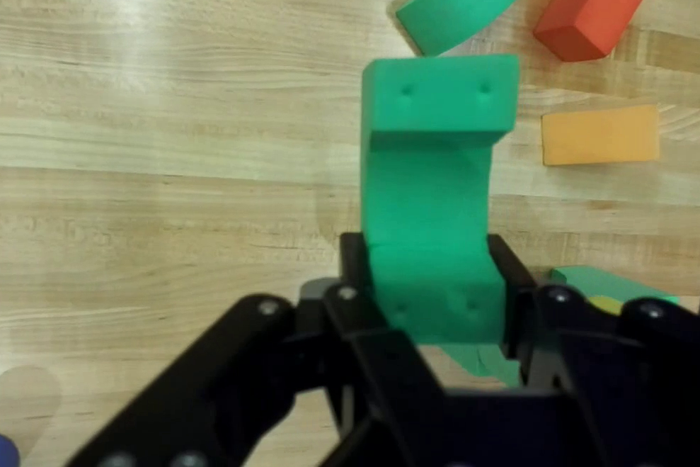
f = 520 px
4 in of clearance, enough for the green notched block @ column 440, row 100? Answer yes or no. Yes.
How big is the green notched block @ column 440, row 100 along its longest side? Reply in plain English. In real life, the green notched block @ column 440, row 100 is about 3.0 in long.
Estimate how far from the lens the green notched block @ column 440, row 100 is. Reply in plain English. The camera's distance to the green notched block @ column 440, row 100 comes out to 5.4 in.
